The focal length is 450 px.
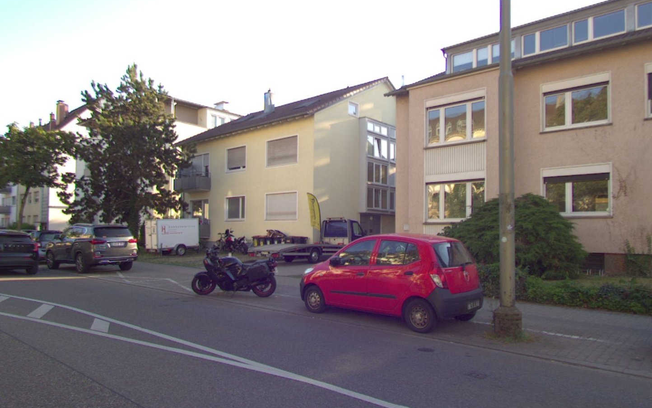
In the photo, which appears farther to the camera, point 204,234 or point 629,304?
point 204,234

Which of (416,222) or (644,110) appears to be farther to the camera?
(416,222)

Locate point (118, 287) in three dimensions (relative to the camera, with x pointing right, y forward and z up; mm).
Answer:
(-5932, 12677, -2323)

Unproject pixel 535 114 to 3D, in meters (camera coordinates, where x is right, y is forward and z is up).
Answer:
(7.89, 17.24, 3.27)

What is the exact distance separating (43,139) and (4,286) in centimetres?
1292

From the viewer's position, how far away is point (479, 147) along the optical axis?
17.6 meters

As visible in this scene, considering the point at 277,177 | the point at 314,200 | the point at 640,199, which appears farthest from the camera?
the point at 277,177

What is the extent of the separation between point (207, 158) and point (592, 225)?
2381 centimetres

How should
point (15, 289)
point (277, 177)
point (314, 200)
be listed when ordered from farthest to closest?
point (277, 177)
point (314, 200)
point (15, 289)

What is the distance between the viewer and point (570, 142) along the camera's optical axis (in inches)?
644

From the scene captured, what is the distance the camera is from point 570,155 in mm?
16327

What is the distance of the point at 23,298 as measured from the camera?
992 cm

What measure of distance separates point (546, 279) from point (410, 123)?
8509mm

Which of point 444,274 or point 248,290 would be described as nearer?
point 444,274

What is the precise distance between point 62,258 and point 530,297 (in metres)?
16.4

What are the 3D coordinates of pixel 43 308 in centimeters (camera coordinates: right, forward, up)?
(-551, 863, -198)

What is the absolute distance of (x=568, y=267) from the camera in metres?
14.0

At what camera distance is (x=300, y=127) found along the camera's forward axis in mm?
25483

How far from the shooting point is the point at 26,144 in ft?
76.7

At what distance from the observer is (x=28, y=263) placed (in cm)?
1443

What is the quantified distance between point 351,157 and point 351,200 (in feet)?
8.27

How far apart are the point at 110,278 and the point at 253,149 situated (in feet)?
46.2

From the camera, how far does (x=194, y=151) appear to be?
88.2ft
